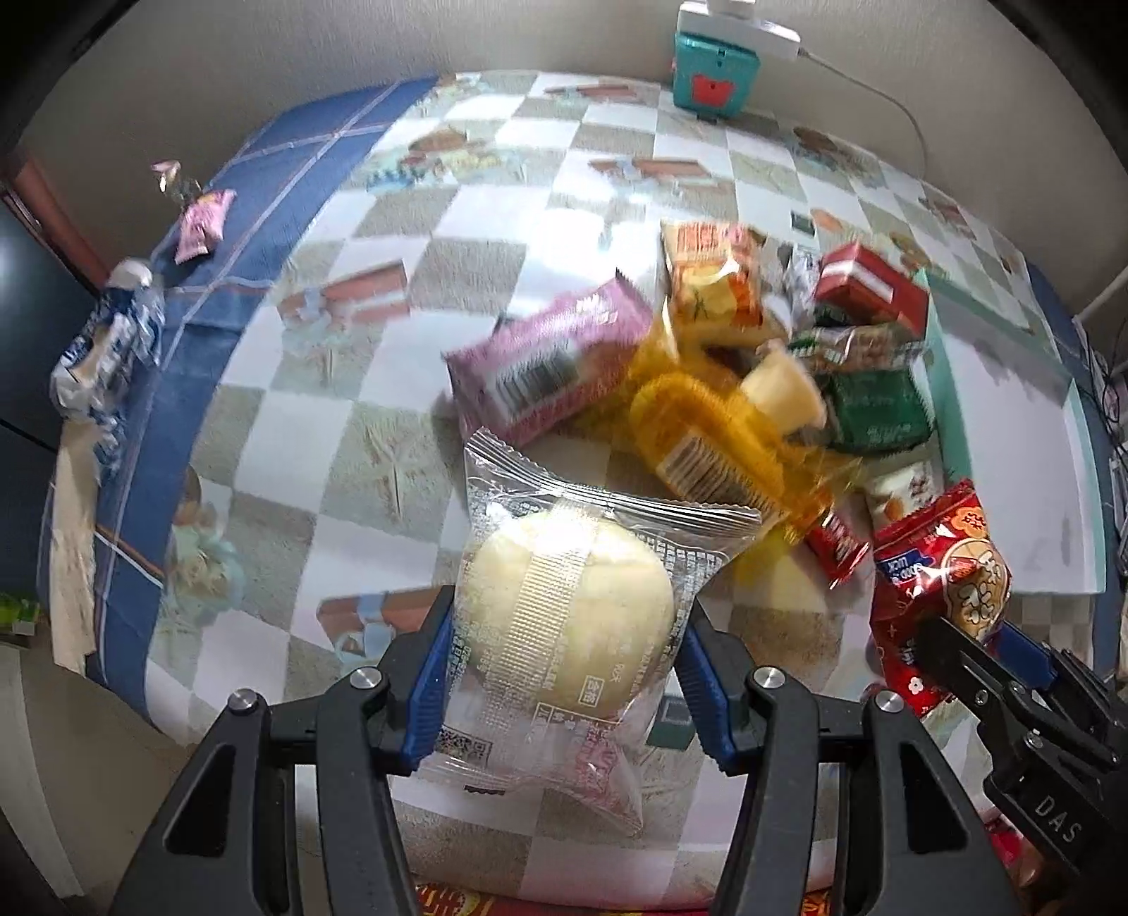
**Question:** is the yellow bun at x=617, y=628 thinner than 11 centimetres across
True or false?
**Answer:** true

**Question:** Which of these two is further from the camera: the green packet at x=879, y=411, the yellow bun at x=617, y=628?
**Answer:** green packet

